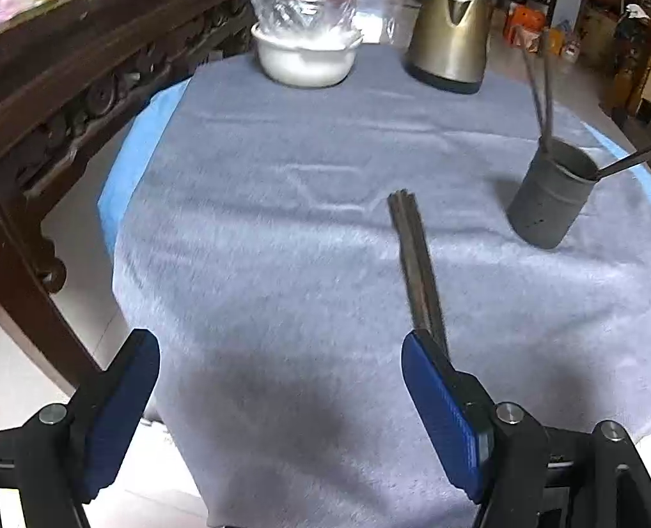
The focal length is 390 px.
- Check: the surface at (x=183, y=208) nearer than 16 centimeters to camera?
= nope
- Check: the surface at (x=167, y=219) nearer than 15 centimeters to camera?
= nope
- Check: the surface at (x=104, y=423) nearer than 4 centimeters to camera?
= nope
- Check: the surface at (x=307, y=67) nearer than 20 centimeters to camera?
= nope
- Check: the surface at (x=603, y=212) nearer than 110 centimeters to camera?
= yep
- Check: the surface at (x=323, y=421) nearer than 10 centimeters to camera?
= nope
